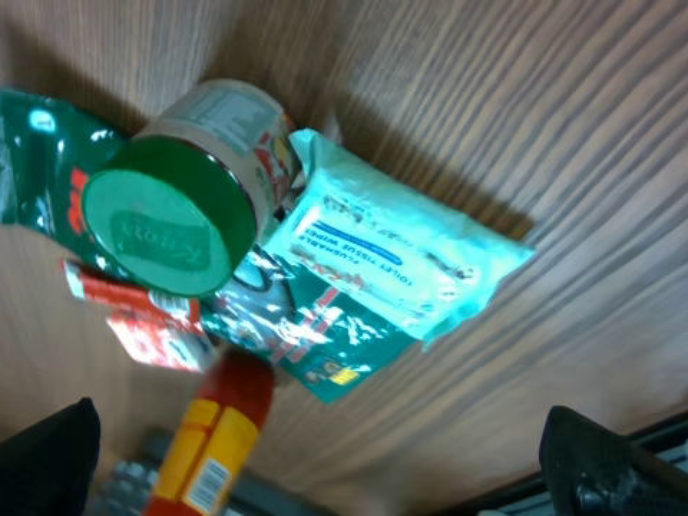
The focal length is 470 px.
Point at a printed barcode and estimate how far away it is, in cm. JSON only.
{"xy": [204, 495], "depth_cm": 31.4}
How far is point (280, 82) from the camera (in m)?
0.211
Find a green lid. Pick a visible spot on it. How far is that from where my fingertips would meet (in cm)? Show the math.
Where the fingertips would meet: pixel (318, 427), depth ≈ 9.5 cm
Green lid: pixel (166, 207), depth ≈ 17.1 cm
Forward = object depth - fingertip depth = 17.1 - 9.5 = 7.6 cm
Right of the fingertips ≈ -5.6 cm
Down from the fingertips ≈ -5.3 cm
Distance = sqrt(forward^2 + right^2 + down^2) = sqrt(7.6^2 + (-5.6)^2 + (-5.3)^2) = 10.8 cm
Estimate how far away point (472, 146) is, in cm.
20.2
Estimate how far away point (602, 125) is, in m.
0.180
